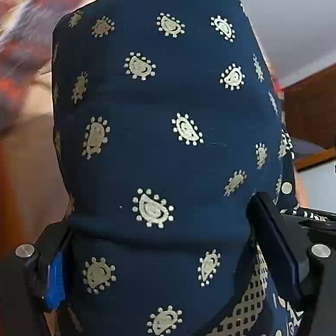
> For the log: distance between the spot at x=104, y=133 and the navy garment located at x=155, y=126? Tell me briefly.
Around 1.7 centimeters.
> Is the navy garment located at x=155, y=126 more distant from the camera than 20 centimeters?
No
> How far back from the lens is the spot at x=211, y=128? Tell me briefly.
About 9.7 centimeters from the camera.
